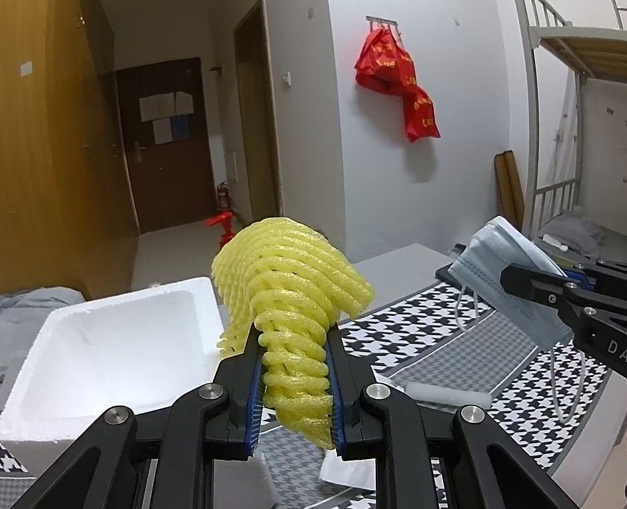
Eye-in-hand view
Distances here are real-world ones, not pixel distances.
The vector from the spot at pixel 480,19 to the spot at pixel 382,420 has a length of 253 cm.
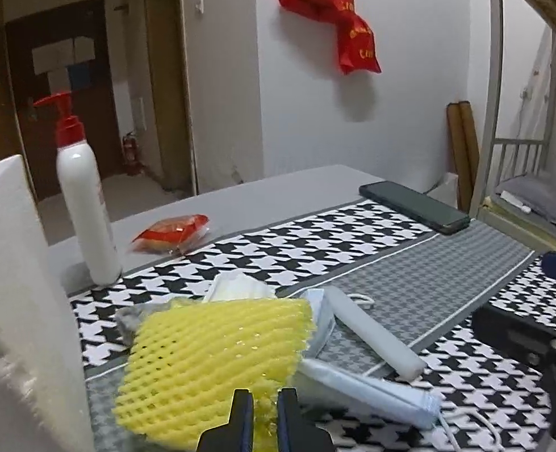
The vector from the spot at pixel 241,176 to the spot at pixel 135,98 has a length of 213 cm.
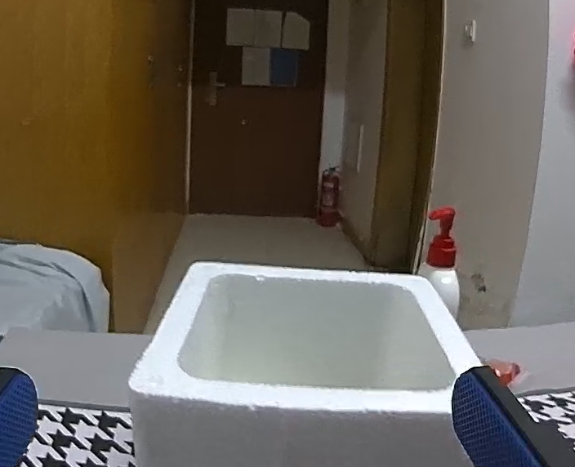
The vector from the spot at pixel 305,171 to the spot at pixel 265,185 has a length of 33 cm.
